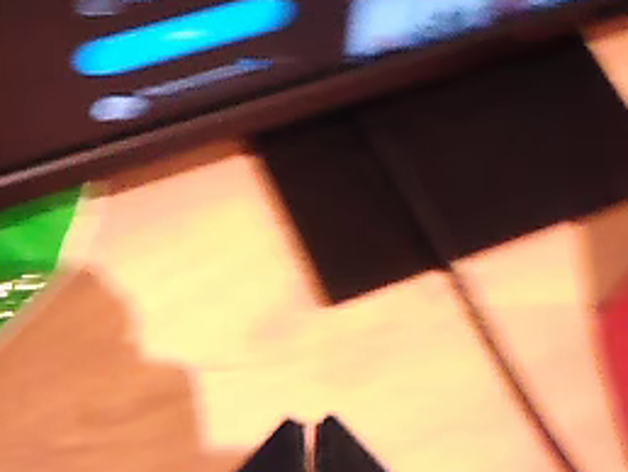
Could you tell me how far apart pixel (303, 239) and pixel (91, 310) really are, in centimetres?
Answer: 9.8
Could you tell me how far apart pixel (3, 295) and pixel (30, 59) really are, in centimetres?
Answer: 16.8
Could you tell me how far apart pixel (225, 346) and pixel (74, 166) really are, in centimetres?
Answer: 13.7
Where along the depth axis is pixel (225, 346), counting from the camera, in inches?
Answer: 18.5
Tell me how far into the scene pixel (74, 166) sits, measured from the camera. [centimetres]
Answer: 35.9
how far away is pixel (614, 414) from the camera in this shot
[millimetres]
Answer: 474
